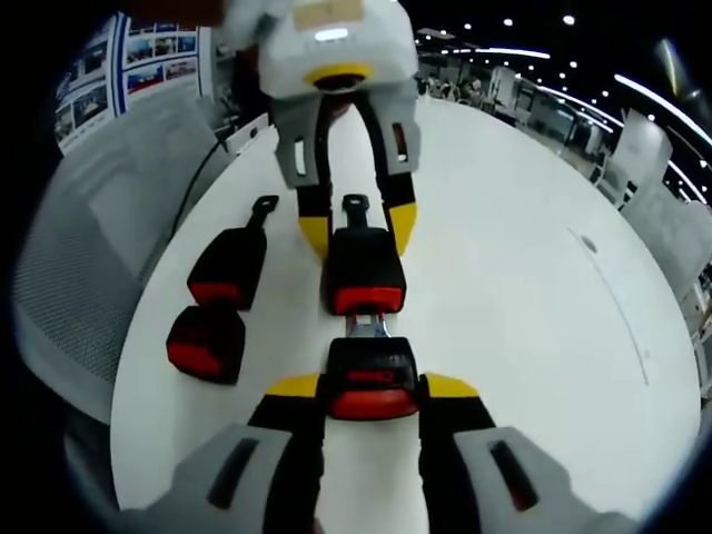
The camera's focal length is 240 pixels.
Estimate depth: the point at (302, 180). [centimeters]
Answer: 14.6 cm
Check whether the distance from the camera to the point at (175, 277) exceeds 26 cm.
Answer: nope
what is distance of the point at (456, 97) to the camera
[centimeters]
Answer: 384.7 cm
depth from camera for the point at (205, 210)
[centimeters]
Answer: 24.6 cm
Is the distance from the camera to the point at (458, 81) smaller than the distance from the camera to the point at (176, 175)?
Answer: nope
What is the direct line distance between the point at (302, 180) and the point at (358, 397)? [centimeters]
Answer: 13.6 cm
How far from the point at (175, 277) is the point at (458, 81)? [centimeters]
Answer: 583.2 cm
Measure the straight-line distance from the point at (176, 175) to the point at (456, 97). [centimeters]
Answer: 570.0 cm
